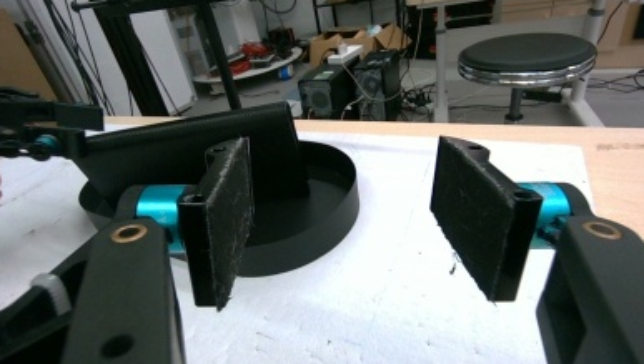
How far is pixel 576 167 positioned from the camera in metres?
0.307

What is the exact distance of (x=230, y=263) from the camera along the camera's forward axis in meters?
0.089

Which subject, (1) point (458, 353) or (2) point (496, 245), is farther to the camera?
(1) point (458, 353)

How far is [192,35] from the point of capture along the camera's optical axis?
302.5cm

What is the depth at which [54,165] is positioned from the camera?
0.520 meters

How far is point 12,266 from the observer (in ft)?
1.056

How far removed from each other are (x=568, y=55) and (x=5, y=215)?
3.592ft

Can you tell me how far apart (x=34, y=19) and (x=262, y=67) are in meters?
1.680

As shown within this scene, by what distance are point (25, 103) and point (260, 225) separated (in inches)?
8.62

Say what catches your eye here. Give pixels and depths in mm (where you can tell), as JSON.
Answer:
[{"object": "stool", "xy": [530, 60], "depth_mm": 868}, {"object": "tray", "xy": [328, 210]}]

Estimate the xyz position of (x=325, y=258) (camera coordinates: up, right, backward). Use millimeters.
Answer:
(-56, 2, -266)

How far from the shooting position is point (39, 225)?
380 mm

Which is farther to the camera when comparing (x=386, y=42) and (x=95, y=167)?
(x=386, y=42)

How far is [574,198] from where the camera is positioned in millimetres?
85

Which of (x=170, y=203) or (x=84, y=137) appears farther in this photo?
(x=84, y=137)

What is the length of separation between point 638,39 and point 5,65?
120.96 inches

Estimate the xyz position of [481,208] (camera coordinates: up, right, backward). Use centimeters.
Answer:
(-0.6, 3.9, -8.9)

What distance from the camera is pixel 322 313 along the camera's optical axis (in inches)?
8.86
